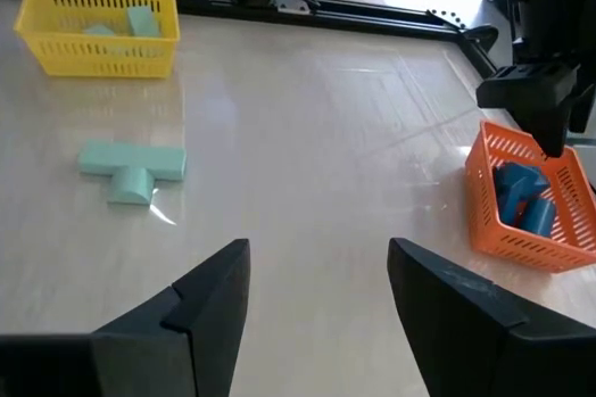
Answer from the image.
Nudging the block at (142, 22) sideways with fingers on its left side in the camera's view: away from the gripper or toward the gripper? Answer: toward the gripper
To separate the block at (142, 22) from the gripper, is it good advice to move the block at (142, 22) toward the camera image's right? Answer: no
